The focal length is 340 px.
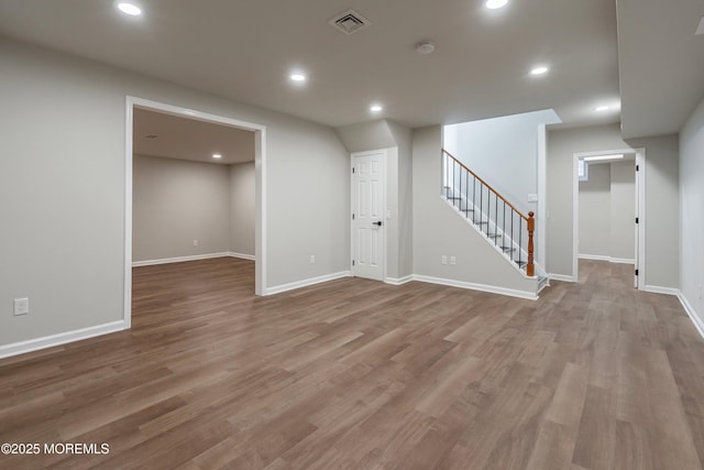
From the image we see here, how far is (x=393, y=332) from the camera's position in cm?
336

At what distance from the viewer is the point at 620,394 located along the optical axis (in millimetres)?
2248

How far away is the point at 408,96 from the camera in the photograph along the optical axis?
13.7ft

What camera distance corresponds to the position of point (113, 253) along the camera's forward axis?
3.35m

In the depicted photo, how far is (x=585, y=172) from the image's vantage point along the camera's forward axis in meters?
8.45

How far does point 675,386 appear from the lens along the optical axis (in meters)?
2.35

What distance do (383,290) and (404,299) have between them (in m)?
0.60

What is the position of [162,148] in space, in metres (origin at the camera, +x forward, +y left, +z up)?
(6.93, 3.82, 1.75)

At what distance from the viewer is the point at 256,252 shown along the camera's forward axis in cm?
481

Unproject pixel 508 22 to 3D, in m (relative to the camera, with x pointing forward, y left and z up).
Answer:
(2.51, -1.14, 1.55)

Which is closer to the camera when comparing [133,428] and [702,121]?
[133,428]

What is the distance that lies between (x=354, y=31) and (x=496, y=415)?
2813mm

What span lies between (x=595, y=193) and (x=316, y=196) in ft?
23.4

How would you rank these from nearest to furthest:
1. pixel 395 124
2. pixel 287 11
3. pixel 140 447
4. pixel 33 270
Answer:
pixel 140 447
pixel 287 11
pixel 33 270
pixel 395 124

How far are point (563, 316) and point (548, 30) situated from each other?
2954 millimetres

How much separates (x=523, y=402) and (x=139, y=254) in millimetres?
8014

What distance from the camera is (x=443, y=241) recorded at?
557 cm

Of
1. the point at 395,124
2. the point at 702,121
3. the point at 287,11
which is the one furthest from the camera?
the point at 395,124

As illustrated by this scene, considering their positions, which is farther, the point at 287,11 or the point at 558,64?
the point at 558,64

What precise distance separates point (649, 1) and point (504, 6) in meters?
0.83

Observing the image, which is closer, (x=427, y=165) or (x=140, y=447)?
(x=140, y=447)

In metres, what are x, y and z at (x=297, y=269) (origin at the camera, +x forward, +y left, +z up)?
(5.27, 0.83, -0.52)

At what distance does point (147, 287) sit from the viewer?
213 inches
